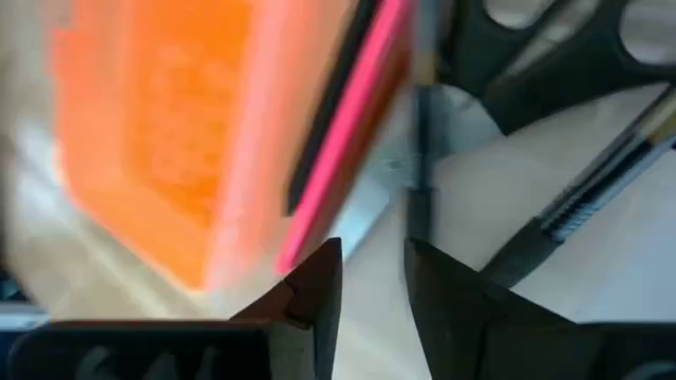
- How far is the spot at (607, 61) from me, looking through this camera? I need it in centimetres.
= 8.8
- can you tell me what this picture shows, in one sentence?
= a blurry close-up from above a robot gripper's two black jaws, with black-handled scissors, some pens, a bright pink stick-like item and a translucent orange object on a pale surface.
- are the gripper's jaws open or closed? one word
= open
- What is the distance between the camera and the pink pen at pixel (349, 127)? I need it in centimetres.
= 12.7
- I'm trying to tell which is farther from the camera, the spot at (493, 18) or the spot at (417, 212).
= spot at (417, 212)
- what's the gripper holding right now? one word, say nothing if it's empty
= nothing
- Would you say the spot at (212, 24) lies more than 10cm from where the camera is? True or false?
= True.
